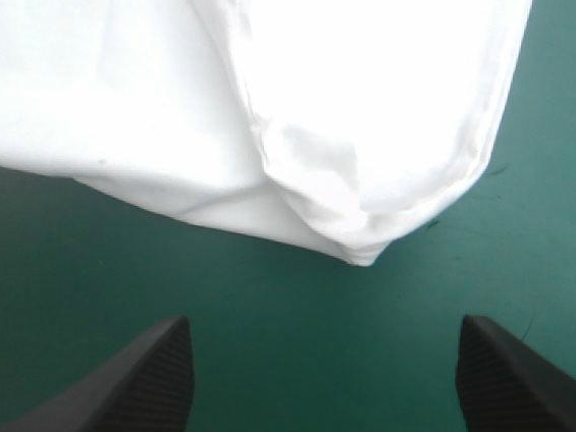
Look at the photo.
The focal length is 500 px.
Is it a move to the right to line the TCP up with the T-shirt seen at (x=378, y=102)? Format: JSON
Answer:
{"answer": true}
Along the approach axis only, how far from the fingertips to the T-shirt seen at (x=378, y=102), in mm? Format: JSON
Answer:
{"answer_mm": 97}
